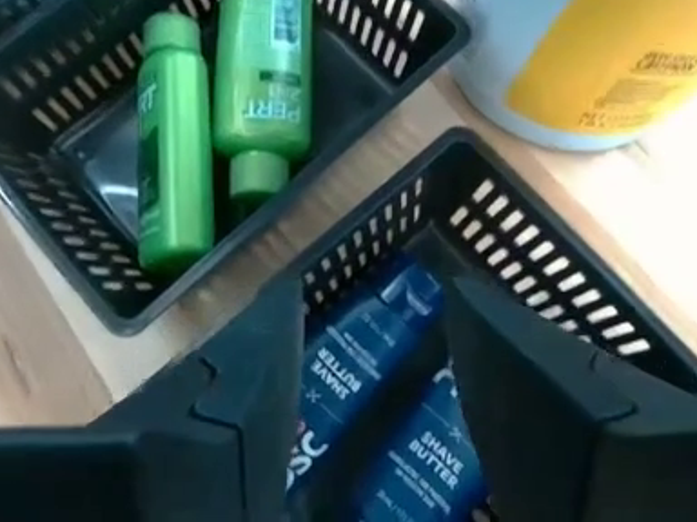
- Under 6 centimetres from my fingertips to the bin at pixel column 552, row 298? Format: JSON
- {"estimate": false}
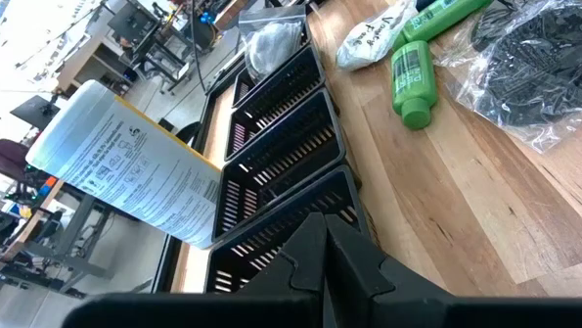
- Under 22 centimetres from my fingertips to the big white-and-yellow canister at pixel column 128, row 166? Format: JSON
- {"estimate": false}
